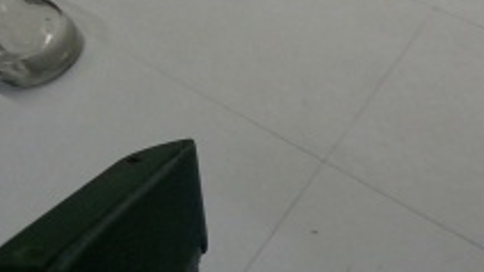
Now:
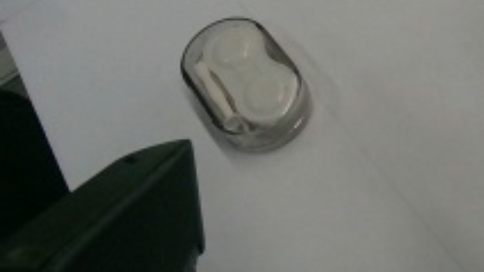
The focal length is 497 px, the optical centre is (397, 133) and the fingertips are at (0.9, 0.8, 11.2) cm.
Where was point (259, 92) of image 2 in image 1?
[24, 31]
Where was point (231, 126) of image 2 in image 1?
[4, 66]
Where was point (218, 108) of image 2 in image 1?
out of view
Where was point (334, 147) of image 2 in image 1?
[109, 63]
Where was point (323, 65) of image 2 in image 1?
[85, 7]
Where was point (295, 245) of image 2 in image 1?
[88, 142]
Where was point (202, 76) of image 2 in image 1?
out of view
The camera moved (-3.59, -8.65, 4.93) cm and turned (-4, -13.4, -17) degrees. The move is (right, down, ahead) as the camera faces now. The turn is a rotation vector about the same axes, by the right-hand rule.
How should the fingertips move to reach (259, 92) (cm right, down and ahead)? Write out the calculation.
Same point in image 1: (24, 31)
Lens distortion: small
With the camera's turn undone = (24, 31) rotated by (4, 13.4, 17) degrees = (218, -69)
Disparity in y = -69 - 92 = -161 px
Pixels from centre = -69 - 133 = -202 px
Depth = (focal length × move down - pixels from centre × move ahead) / disparity = (497 × (-8.65) - (-202) × 4.93) / (-161) = (-4299.05 - (-995.86)) / (-161) = -3303.19 / (-161) = 20.5 cm
Right of the camera = (x - centre x) × depth / focal length = (259 - 397) × 20.5 / 497 = -5.7 cm
Down from the camera = (y - centre y) × depth / focal length = (92 - 133) × 20.5 / 497 = -1.7 cm
From the fingertips = (right, down, depth) - fingertips = (-5.7, -1.7, 20.5) - (0.9, 0.8, 11.2) = (-6.6, -2.5, 9.3) cm
Between the fingers? no
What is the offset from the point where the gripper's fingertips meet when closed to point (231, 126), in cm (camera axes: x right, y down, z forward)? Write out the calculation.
Same point in image 1: (4, 66)
Lens distortion: small
With the camera's turn undone = (4, 66) rotated by (4, 13.4, 17) degrees = (195, -42)
Disparity in y = -42 - 126 = -168 px
Pixels from centre = -42 - 133 = -175 px
Depth = (focal length × move down - pixels from centre × move ahead) / disparity = (497 × (-8.65) - (-175) × 4.93) / (-168) = (-4299.05 - (-862.75)) / (-168) = -3436.3 / (-168) = 20.5 cm
Right of the camera = (x - centre x) × depth / focal length = (231 - 397) × 20.5 / 497 = -6.8 cm
Down from the camera = (y - centre y) × depth / focal length = (126 - 133) × 20.5 / 497 = -0.3 cm
From the fingertips = (right, down, depth) - fingertips = (-6.8, -0.3, 20.5) - (0.9, 0.8, 11.2) = (-7.7, -1.1, 9.3) cm
Between the fingers? no
